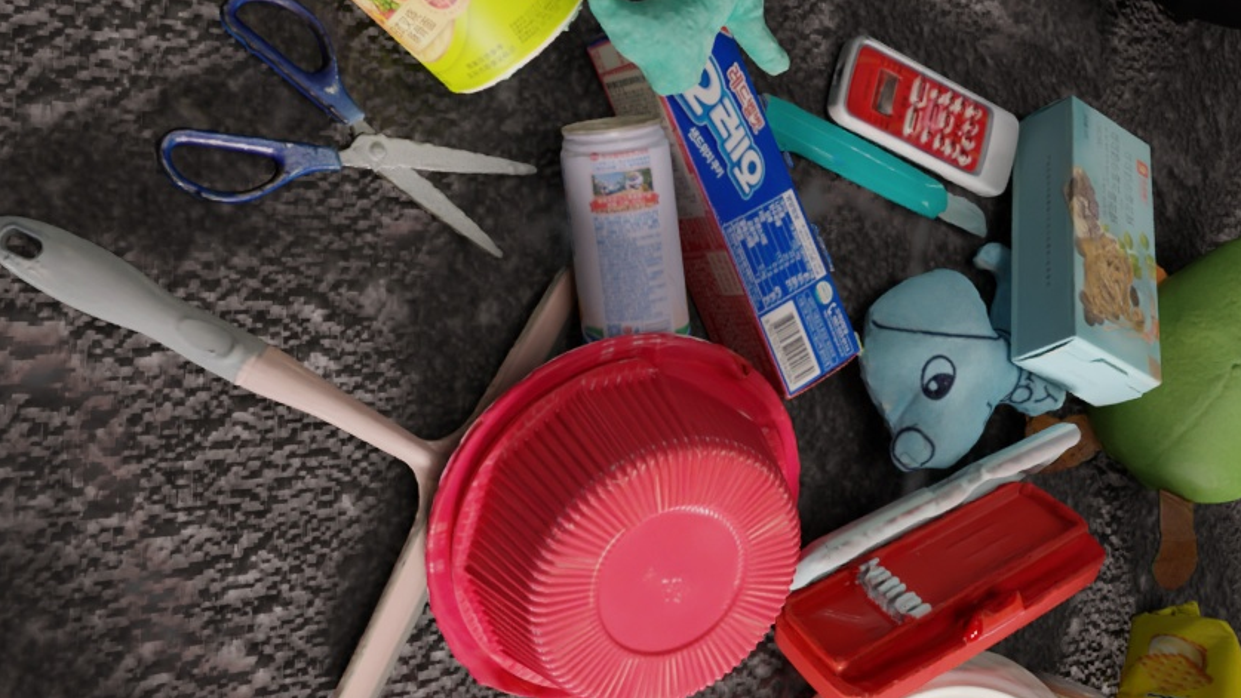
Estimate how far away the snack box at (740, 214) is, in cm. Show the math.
Edge pixels: (593, 44), (850, 362)
True size parallel to the image plane ≈ 21.1 cm
Apparent size = sqrt((850 - 593)^2 + (362 - 44)^2) = 409 px
Focal length ≈ 1360 px
Depth = focal length * true size / apparent size = 1360 * 21.1 / 409 = 70.2 cm
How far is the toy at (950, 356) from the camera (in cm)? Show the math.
Edge pixels: (898, 282), (968, 453)
True size parallel to the image plane ≈ 10.6 cm
Apparent size = sqrt((968 - 898)^2 + (453 - 282)^2) = 185 px
Depth = focal length * true size / apparent size = 1360 * 10.6 / 185 = 77.9 cm
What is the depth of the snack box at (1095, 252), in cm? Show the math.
Edge pixels: (1074, 98), (1087, 404)
True size parallel to the image plane ≈ 18.3 cm
Apparent size = sqrt((1087 - 1074)^2 + (404 - 98)^2) = 306 px
Depth = focal length * true size / apparent size = 1360 * 18.3 / 306 = 81.3 cm
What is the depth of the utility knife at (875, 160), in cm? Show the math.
Edge pixels: (765, 116), (988, 229)
True size parallel to the image plane ≈ 14.4 cm
Apparent size = sqrt((988 - 765)^2 + (229 - 116)^2) = 250 px
Depth = focal length * true size / apparent size = 1360 * 14.4 / 250 = 78.3 cm
